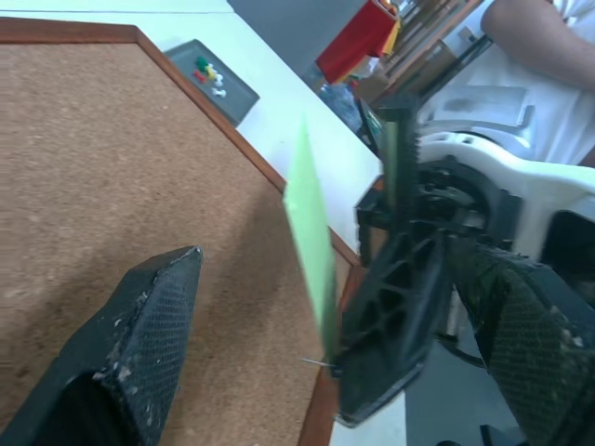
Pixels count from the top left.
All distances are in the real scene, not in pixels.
the point at (414, 360) to the point at (35, 149) dist = 18.9 cm.
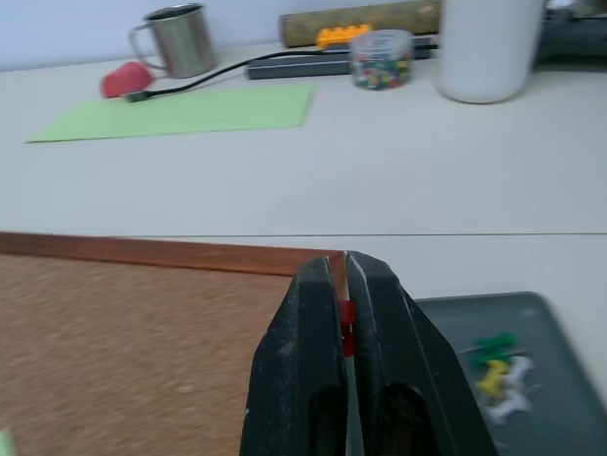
the tray located at (541, 384) to the point at (188, 373) dist = 14.2 cm.
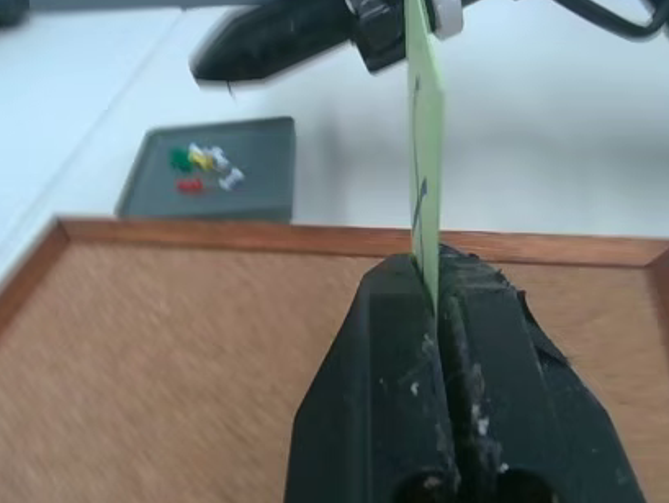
the point at (169, 400) to the point at (148, 104) dist = 26.8 cm.
